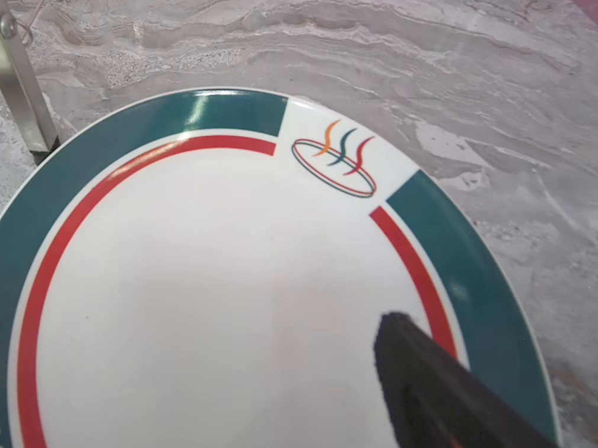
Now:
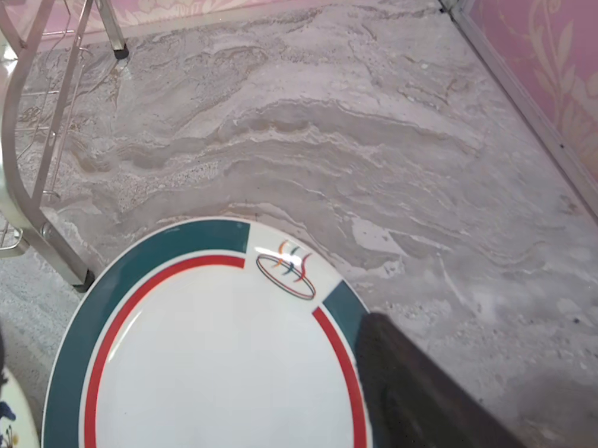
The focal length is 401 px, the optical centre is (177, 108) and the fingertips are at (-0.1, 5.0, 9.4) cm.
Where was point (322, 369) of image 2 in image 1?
[381, 282]
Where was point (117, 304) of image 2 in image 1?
[90, 179]
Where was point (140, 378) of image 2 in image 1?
[109, 274]
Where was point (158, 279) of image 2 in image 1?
[150, 158]
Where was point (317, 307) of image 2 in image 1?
[377, 207]
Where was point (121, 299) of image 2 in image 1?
[97, 175]
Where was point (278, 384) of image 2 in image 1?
[317, 301]
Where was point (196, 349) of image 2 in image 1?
[197, 248]
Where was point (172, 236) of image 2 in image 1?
[178, 104]
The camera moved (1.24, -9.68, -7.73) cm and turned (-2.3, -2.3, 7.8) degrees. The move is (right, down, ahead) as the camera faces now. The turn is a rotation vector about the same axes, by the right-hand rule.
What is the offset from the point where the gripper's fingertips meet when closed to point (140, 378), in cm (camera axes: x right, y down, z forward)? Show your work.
Same point in image 1: (109, 274)
Lens distortion: small, but non-square pixels can throw off triangulation
Estimated depth ≈ 25.7 cm
Right of the camera ≈ -2.4 cm
Down from the camera ≈ 16.3 cm
From the fingertips = (right, down, depth) - fingertips = (-2.4, 16.3, 25.7) - (-0.1, 5.0, 9.4) = (-2.3, 11.3, 16.3) cm
Would closing now pinch that exact spot? no
